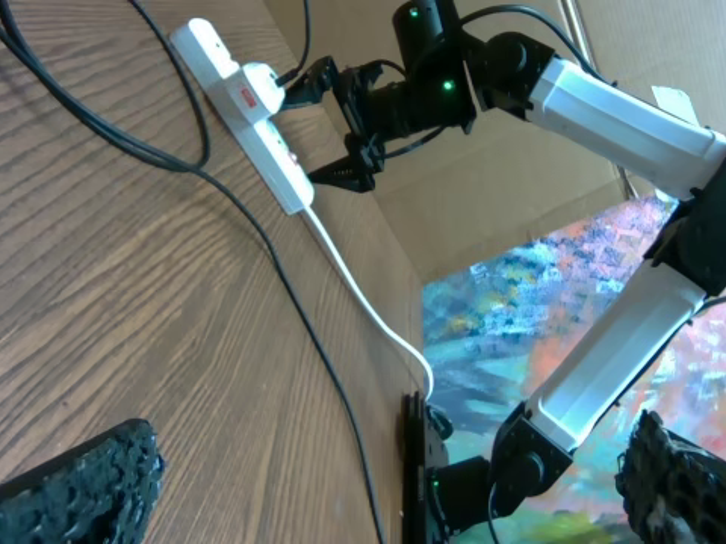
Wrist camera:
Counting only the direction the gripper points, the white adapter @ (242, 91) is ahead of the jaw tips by 41 cm.
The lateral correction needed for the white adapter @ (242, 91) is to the left.
